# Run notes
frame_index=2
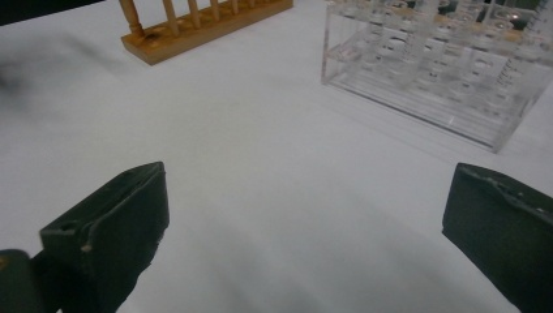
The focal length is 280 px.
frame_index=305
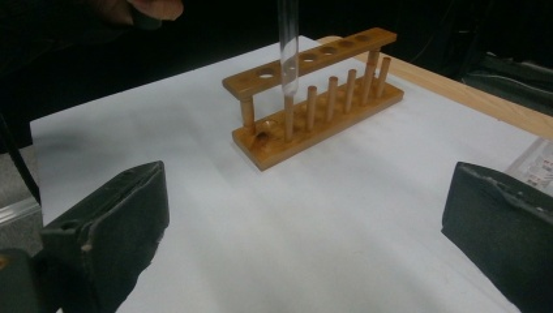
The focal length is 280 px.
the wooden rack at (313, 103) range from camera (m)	0.307
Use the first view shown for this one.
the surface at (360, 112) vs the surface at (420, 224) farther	surface at (360, 112)
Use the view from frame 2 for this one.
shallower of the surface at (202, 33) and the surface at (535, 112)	surface at (535, 112)
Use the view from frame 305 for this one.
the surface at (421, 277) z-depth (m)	0.220
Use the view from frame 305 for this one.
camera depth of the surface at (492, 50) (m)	1.807
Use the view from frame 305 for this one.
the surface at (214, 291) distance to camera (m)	0.219
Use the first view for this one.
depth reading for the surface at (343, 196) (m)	0.181
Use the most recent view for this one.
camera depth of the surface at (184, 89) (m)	0.457
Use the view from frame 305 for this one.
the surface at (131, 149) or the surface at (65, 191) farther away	surface at (131, 149)
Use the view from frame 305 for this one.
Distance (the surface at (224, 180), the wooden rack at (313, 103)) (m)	0.127
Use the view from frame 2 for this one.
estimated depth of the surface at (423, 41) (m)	0.209
